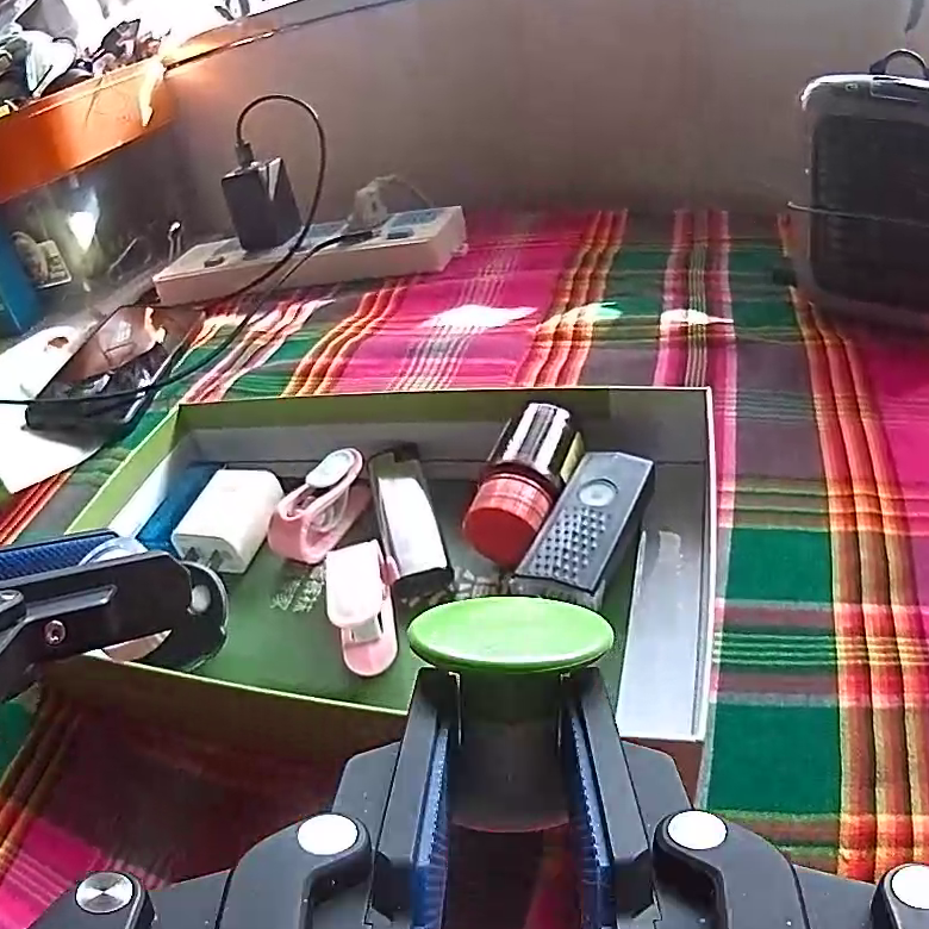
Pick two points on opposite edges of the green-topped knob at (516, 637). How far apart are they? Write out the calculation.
Actual span ~ 3.2 cm
Edges: (409, 637), (612, 637)
Span in pixels = 612 - 409 = 203 px
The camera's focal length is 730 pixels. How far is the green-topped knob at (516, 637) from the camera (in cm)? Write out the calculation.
Depth = focal length * actual span / span in pixels = 730 * 3.2 / 203 = 11.5 cm
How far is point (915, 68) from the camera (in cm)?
30.7
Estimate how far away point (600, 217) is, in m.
0.524
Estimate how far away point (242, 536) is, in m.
0.266
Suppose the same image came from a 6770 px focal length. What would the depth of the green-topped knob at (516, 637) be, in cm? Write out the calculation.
Depth = focal length * actual span / span in pixels = 6770 * 3.2 / 203 = 106.7 cm
